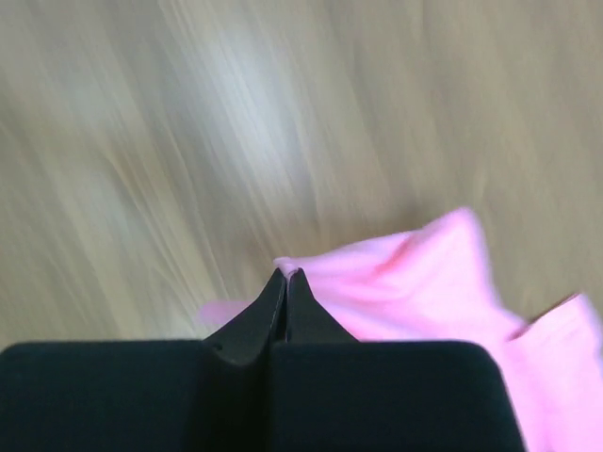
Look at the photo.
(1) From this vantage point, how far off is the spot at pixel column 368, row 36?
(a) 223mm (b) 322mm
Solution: (b) 322mm
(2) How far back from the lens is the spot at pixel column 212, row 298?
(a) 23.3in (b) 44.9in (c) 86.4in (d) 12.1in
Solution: (d) 12.1in
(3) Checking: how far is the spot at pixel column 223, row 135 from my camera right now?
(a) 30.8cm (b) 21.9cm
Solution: (a) 30.8cm
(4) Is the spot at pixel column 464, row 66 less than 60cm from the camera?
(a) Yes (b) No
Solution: (a) Yes
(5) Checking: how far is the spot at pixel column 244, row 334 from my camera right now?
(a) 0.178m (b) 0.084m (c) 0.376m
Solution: (b) 0.084m
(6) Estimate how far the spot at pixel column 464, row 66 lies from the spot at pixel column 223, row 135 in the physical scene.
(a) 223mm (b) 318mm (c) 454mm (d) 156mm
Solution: (a) 223mm
